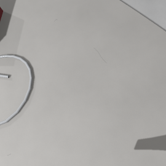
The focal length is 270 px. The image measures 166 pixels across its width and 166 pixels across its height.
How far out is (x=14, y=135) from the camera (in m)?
0.297

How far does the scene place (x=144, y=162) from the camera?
0.254 metres

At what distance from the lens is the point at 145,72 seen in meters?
0.287

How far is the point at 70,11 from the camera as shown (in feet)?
1.113

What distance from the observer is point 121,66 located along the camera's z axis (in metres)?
0.296

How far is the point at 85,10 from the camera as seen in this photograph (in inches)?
13.17

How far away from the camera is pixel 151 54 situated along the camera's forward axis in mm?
293
